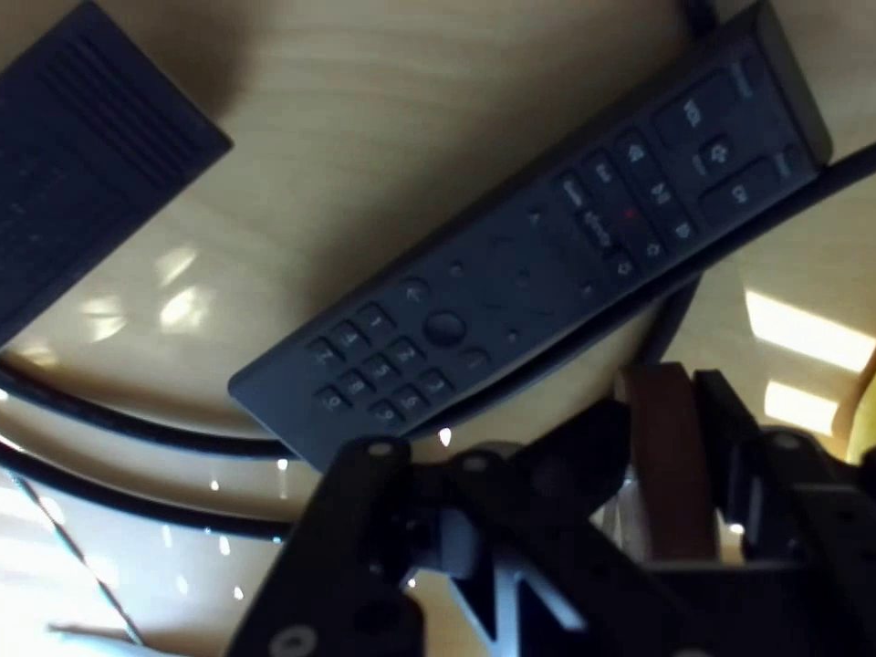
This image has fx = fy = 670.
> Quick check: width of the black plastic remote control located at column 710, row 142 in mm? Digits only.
43
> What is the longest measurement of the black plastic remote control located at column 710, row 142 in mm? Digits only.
170
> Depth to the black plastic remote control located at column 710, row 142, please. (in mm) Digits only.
159
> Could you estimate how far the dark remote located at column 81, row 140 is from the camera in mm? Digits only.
143
